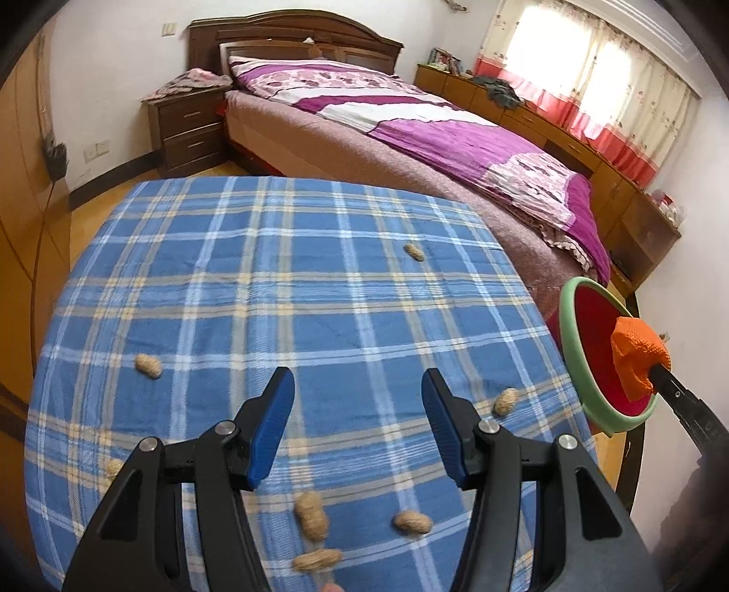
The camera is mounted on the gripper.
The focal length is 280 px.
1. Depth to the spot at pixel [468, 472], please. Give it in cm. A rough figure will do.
6 centimetres
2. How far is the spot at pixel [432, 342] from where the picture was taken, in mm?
245 millimetres
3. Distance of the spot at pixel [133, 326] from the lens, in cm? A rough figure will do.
18 centimetres
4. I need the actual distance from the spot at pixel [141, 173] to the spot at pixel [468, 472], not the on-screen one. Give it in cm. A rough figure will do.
207 centimetres
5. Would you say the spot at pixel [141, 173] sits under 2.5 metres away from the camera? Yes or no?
Yes
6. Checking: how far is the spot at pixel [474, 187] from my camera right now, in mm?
726 millimetres
